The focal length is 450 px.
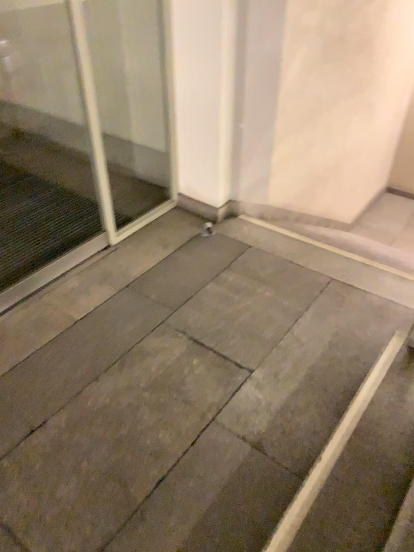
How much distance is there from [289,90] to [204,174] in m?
1.13

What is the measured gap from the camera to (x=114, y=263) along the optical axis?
9.11 feet

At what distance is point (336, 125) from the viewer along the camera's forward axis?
4465 millimetres

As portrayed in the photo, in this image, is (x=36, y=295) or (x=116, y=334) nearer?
(x=116, y=334)

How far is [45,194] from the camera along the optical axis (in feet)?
11.6

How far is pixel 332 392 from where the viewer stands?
2.01 m

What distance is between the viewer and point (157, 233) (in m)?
3.05

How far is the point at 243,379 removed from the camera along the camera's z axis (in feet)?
6.82

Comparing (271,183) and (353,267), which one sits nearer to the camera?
(353,267)

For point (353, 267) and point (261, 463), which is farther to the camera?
point (353, 267)

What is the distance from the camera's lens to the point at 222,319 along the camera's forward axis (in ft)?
7.85

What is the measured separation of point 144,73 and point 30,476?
2.54 m

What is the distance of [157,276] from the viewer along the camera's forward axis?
268 centimetres

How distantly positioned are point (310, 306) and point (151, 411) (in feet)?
3.43

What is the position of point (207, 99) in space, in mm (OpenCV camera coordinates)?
(5, -1030, 2738)

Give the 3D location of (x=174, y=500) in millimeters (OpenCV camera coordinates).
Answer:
(-113, 831, 1640)

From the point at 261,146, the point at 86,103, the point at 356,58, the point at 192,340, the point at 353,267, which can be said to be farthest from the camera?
the point at 356,58

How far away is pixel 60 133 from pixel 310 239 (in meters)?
2.39

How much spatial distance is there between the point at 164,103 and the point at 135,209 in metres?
0.76

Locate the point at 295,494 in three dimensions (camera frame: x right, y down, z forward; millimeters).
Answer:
(318, 796, 1617)

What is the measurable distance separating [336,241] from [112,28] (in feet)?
7.31

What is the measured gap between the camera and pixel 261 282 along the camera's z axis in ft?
8.61

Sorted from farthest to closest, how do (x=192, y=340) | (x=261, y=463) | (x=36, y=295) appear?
(x=36, y=295)
(x=192, y=340)
(x=261, y=463)
